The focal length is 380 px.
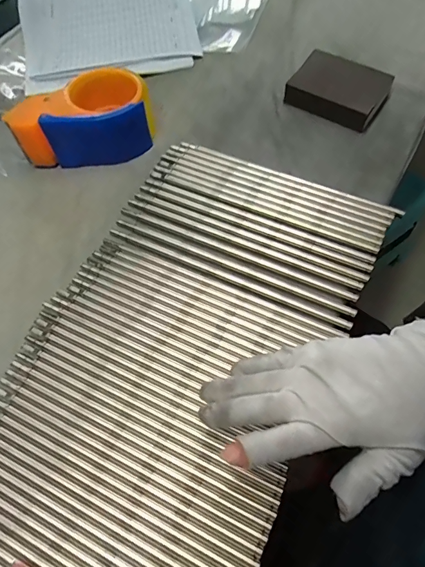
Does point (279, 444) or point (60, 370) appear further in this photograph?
point (60, 370)

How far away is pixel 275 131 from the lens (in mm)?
425

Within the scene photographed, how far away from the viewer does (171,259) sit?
14.08 inches

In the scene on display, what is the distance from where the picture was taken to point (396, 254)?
47.56 inches

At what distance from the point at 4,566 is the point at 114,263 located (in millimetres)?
239

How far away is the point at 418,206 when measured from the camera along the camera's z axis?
971 millimetres

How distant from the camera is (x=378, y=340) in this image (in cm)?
26.5

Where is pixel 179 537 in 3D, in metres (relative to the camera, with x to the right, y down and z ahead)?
(-0.023, 0.174, 0.263)

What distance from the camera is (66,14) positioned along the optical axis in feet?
1.753

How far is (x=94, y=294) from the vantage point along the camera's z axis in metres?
0.348

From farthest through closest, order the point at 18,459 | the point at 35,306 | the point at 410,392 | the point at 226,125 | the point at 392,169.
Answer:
1. the point at 226,125
2. the point at 392,169
3. the point at 35,306
4. the point at 18,459
5. the point at 410,392

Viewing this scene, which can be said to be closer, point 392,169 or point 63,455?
point 63,455

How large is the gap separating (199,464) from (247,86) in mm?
419

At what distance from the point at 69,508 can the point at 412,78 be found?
0.554 m

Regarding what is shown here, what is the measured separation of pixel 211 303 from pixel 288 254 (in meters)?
0.085

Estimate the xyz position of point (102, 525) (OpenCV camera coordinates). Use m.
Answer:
(-0.077, 0.170, 0.270)

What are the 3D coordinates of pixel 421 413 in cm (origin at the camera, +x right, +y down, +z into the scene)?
(12.3, 7.7, 22.6)

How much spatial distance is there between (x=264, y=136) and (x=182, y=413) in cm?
30.2

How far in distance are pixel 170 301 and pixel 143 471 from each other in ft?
0.446

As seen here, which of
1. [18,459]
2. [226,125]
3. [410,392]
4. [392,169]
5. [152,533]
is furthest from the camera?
[226,125]

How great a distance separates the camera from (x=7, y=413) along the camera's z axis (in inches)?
12.12

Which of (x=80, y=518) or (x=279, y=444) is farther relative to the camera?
(x=80, y=518)

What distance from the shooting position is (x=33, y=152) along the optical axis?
1.347 feet
